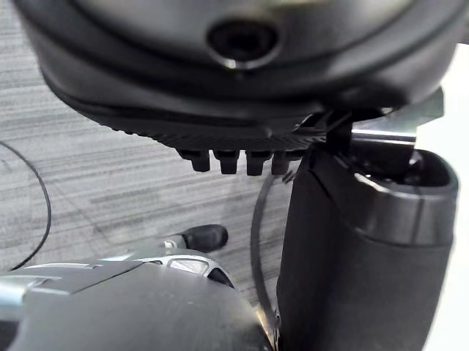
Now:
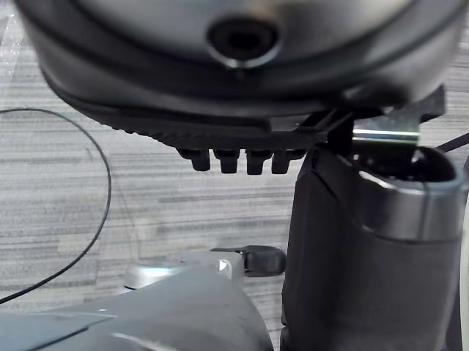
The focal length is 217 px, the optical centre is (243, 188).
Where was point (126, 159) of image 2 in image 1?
[48, 165]
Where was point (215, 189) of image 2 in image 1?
[149, 181]
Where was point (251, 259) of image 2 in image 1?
[191, 239]
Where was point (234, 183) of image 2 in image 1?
[168, 174]
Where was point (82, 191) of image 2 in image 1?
[6, 205]
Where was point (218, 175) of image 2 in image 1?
[150, 168]
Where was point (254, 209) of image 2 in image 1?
[192, 196]
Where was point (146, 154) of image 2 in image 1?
[70, 156]
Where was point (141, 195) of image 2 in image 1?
[70, 199]
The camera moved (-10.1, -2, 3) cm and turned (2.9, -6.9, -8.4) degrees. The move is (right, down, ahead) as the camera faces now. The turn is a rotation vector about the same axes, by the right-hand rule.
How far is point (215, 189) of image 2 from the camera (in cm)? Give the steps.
Same point in image 1: (149, 181)
Lens distortion: small
With the camera's turn undone = (149, 181) rotated by (-2.9, 6.9, 8.4) degrees = (180, 181)
Disparity in x = 180 − 215 = -35 px
Pixels from centre = 180 − 243 = -63 px
Depth = (focal length × move right − pixels from centre × move ahead) ÷ disparity = (217 × (-10.1) − (-63) × 3) ÷ (-35) = (-2191.7 − (-189)) ÷ (-35) = -2002.7 ÷ (-35) = 57.2 cm
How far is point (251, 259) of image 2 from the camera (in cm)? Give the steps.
Same point in image 1: (191, 239)
Lens distortion: small
With the camera's turn undone = (191, 239) rotated by (-2.9, 6.9, 8.4) degrees = (210, 243)
Disparity in x = 210 − 251 = -41 px
Pixels from centre = 210 − 243 = -33 px
Depth = (focal length × move right − pixels from centre × move ahead) ÷ disparity = (217 × (-10.1) − (-33) × 3) ÷ (-41) = (-2191.7 − (-99)) ÷ (-41) = -2092.7 ÷ (-41) = 51.0 cm
